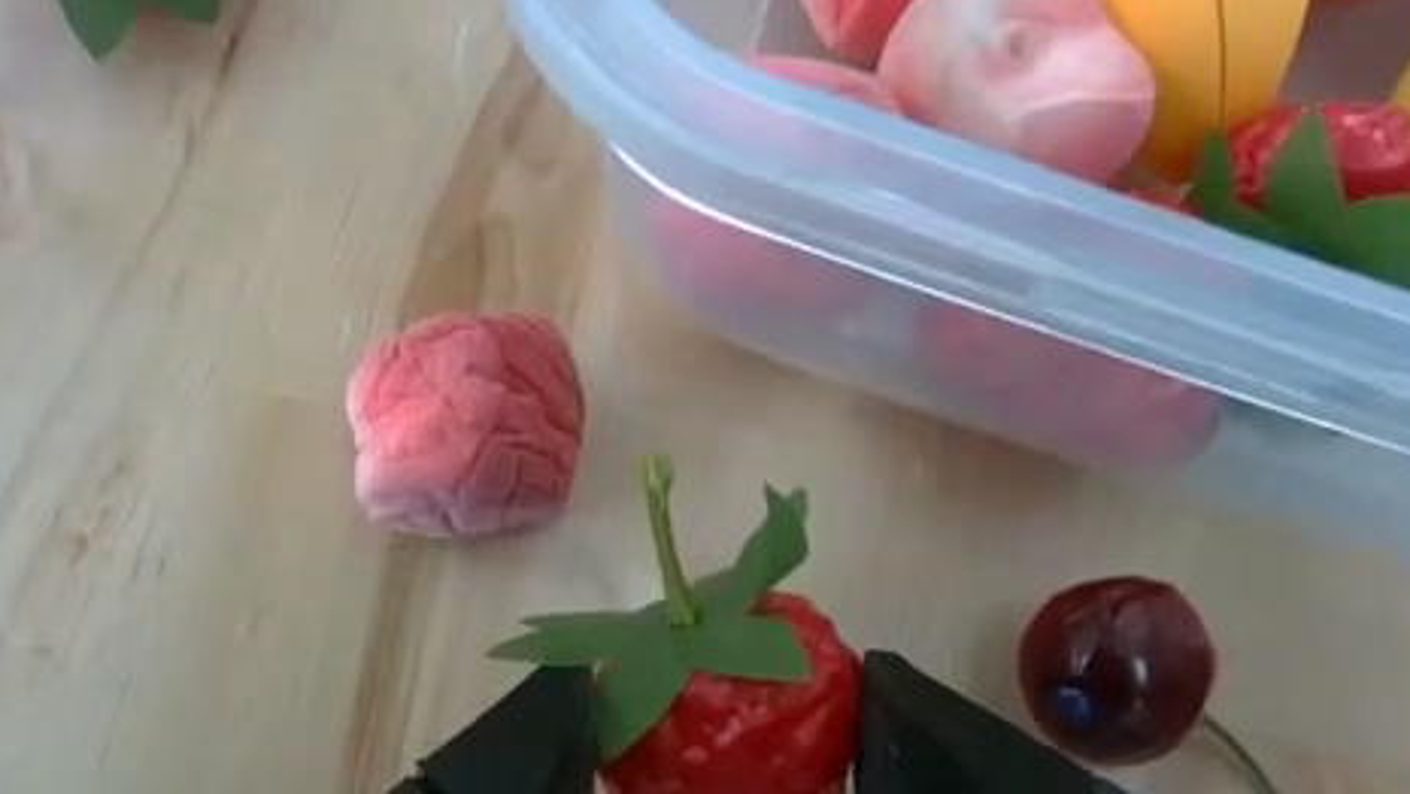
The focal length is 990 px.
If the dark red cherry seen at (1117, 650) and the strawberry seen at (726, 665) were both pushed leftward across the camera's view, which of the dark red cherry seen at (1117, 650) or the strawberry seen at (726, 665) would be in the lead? the strawberry
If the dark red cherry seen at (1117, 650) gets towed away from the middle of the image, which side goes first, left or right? right
